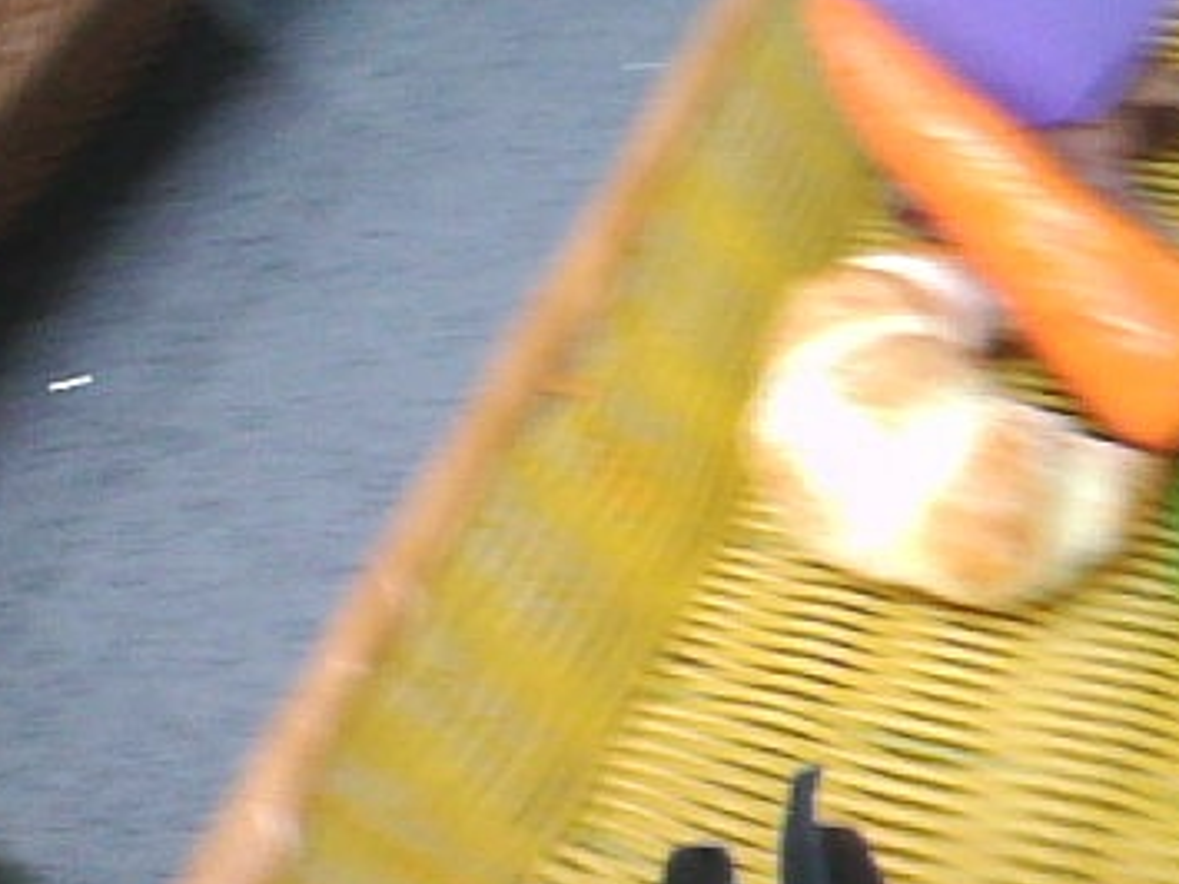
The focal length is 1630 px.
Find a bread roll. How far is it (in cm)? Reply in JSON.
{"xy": [938, 486], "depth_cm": 34.3}
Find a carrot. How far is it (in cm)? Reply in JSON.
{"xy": [1124, 320], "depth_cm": 36.6}
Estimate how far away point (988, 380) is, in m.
0.357
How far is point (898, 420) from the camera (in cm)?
34.8
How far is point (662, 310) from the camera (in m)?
0.382
